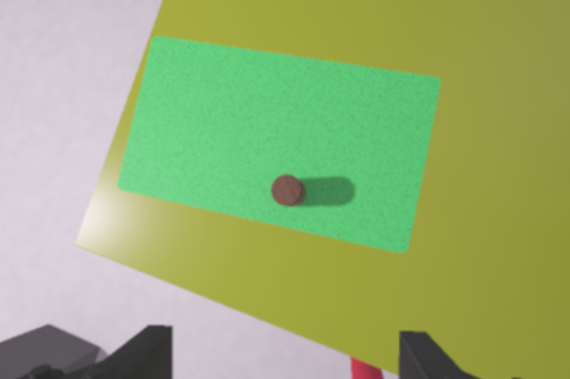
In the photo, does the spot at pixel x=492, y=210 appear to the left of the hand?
No.
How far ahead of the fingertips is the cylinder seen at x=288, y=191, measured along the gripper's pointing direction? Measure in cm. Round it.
27cm.
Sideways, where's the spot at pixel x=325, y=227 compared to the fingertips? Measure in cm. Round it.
Right 3cm.
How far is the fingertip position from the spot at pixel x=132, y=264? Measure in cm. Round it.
41cm.
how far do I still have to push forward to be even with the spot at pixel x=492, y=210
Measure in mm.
291mm.
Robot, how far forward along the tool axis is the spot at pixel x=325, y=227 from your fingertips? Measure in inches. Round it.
12in.
